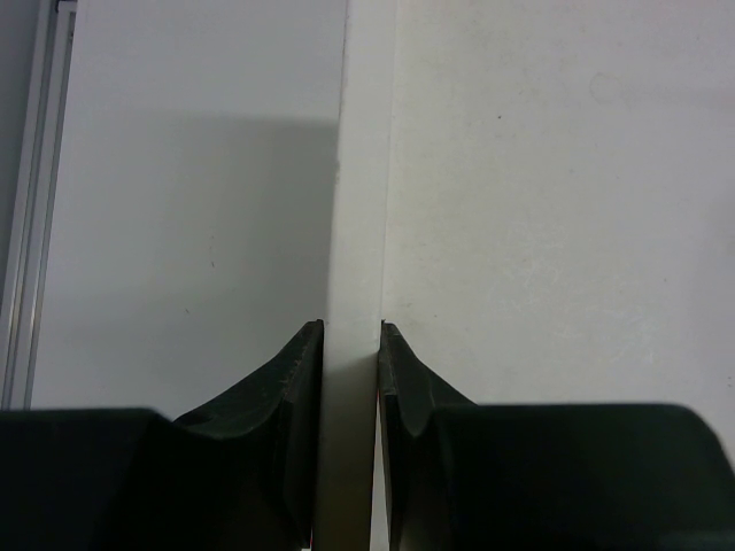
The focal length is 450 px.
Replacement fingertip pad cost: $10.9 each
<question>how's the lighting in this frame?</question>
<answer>dim</answer>
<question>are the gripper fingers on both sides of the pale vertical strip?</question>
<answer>yes, one on each side</answer>
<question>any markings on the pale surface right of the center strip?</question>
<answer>small dark specks and faint scuffs</answer>
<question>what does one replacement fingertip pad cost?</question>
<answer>$10.9</answer>
<question>Estimate the camera's range to the point at (364, 172). No need to be exact. Answer in a sentence.</question>
<answer>Relative to the camera, the point at (364, 172) sits at a depth of 128 millimetres.</answer>
